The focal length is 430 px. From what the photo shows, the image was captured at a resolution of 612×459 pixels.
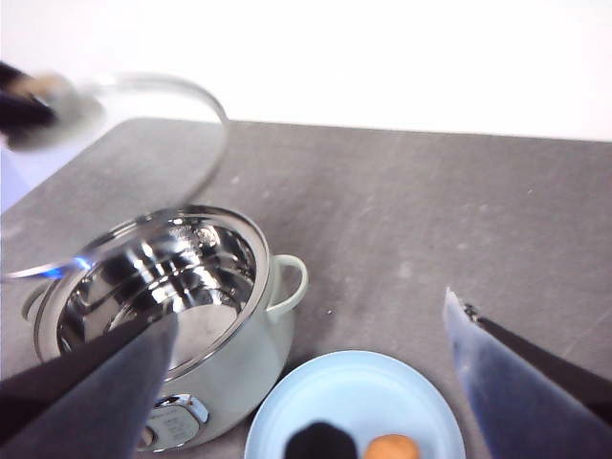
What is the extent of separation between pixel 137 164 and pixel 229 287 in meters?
0.467

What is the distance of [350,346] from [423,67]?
1.586ft

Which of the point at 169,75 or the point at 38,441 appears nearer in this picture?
the point at 38,441

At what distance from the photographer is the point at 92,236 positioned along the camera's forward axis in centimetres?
72.4

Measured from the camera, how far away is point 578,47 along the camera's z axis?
61.5cm

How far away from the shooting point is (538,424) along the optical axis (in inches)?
3.52

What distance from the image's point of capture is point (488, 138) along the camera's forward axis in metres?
0.743

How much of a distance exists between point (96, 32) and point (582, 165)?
971 mm

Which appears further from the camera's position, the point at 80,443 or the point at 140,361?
the point at 140,361

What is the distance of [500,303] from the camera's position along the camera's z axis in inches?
19.87

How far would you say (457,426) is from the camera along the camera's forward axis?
38.9 cm

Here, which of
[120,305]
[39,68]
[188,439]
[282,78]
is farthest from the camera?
[39,68]

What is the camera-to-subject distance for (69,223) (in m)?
0.762

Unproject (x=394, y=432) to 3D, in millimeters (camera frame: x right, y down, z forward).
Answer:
(78, 198, 418)

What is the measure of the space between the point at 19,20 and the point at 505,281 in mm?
1156

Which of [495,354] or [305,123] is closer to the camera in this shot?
[495,354]

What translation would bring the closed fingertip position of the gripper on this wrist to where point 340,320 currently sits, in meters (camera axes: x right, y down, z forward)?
(0.033, 0.087, 0.389)

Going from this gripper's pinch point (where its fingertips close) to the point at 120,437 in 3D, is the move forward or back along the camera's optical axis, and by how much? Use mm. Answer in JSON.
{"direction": "back", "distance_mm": 35}

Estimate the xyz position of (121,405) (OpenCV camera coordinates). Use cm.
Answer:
(-4.3, 4.0, 9.8)

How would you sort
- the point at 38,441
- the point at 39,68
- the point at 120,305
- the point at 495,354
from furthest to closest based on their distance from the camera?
the point at 39,68 > the point at 120,305 > the point at 495,354 > the point at 38,441

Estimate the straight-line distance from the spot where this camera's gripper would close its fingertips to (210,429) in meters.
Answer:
0.331

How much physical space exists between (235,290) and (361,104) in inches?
18.10

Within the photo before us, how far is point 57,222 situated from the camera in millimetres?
770

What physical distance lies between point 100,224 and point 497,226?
63.6cm

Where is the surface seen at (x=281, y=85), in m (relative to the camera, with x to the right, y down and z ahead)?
(-0.063, -0.281, 0.850)

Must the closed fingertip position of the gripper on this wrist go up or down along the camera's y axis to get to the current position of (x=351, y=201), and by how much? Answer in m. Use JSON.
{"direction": "up", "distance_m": 0.069}

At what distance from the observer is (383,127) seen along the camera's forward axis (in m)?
0.826
